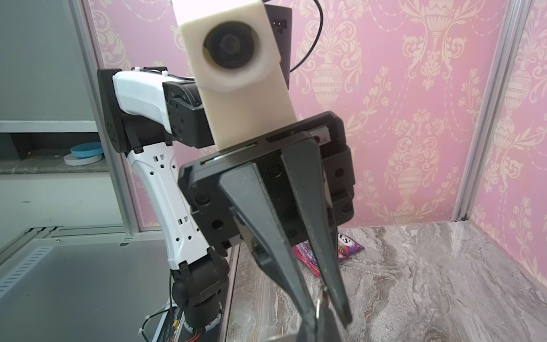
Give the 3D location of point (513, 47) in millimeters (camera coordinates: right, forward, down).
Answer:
(633, 616, -307)

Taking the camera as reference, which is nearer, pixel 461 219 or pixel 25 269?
pixel 25 269

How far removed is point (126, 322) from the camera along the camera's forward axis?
1.887ft

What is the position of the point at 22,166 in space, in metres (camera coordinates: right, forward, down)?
(-0.672, 0.868, -0.011)

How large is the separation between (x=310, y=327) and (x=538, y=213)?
2.655 feet

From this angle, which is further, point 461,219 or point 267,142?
point 461,219

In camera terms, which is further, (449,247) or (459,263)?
(449,247)

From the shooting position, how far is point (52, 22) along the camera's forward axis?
0.704 m

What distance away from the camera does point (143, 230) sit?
83.4 cm

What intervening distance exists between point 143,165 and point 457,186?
34.48 inches

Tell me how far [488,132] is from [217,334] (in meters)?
0.853

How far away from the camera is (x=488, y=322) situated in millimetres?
483

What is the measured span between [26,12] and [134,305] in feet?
2.127

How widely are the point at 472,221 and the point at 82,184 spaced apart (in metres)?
1.172

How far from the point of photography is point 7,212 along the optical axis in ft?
2.960

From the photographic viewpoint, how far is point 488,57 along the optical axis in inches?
25.71

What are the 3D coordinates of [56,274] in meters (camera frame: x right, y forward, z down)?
(-0.482, 0.709, 0.220)

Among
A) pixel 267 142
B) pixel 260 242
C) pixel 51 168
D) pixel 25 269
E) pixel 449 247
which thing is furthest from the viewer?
pixel 51 168

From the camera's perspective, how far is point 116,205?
873 mm

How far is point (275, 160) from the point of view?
0.506 ft

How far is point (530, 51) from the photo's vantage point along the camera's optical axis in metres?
0.578

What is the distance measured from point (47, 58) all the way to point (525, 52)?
117.5cm

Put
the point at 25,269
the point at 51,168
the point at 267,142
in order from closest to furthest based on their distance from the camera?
1. the point at 267,142
2. the point at 25,269
3. the point at 51,168
